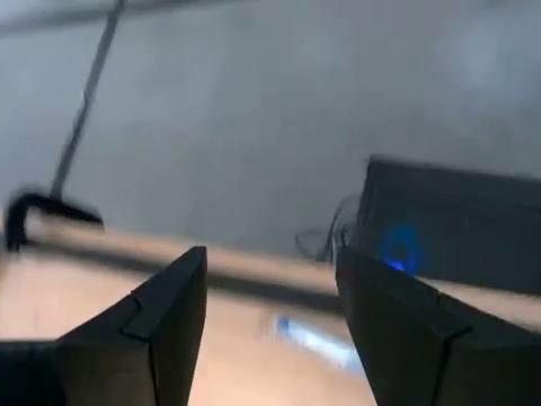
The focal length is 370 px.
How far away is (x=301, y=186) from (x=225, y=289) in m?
0.979

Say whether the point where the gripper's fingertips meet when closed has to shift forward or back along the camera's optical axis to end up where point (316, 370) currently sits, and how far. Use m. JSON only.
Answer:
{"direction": "forward", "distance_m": 0.177}

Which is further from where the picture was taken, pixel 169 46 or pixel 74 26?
pixel 74 26

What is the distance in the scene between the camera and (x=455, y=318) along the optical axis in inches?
2.62

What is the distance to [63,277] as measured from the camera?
1.248ft

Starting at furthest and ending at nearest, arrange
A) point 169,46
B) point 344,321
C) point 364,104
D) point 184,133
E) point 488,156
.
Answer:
1. point 169,46
2. point 184,133
3. point 364,104
4. point 488,156
5. point 344,321

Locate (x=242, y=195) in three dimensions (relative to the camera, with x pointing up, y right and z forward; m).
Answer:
(0.027, -0.103, 1.330)

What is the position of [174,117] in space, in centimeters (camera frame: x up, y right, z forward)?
(36.3, -41.3, 152.9)

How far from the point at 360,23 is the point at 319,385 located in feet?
4.681

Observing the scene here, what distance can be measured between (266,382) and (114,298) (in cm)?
17.2

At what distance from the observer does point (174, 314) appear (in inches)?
2.70

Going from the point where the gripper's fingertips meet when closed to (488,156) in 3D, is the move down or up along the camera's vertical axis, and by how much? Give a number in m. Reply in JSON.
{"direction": "up", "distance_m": 0.158}

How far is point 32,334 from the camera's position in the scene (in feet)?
1.216

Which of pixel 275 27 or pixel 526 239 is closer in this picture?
pixel 526 239

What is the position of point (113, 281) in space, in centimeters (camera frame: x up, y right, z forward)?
(-8.0, -16.1, 36.1)

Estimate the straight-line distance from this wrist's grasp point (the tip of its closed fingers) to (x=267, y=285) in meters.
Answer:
0.202

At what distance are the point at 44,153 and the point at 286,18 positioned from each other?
129.8 cm

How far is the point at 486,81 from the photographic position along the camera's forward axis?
1207 mm

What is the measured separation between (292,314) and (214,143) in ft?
3.932

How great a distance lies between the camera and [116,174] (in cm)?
153.2

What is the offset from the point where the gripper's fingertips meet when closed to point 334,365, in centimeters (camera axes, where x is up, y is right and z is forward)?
(-10.7, 4.6, 17.4)

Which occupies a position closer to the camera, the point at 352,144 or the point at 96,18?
the point at 352,144

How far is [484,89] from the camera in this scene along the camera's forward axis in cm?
120.2

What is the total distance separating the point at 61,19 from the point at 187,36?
0.926 metres

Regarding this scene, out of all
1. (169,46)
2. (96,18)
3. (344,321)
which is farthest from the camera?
(96,18)

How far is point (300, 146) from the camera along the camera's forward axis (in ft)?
4.348

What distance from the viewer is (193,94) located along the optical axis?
60.67 inches
